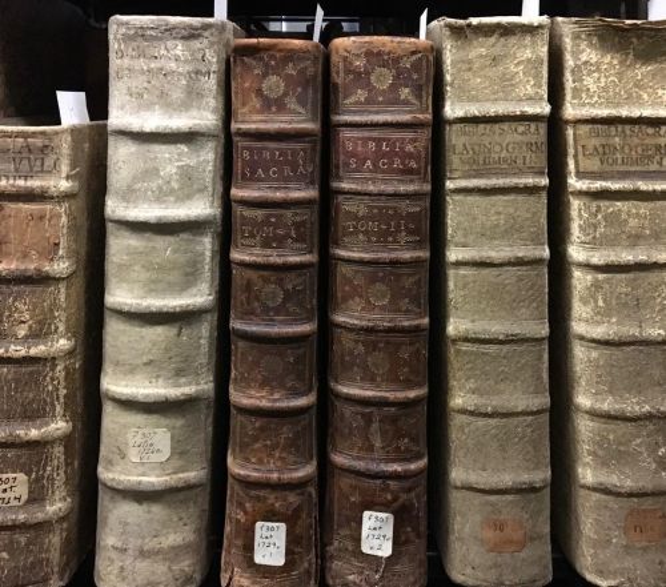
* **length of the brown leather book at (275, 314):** 383 millimeters
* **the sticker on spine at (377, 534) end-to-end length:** 32 millimeters
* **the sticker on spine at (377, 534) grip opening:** 22 millimeters
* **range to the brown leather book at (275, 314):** 775 millimeters
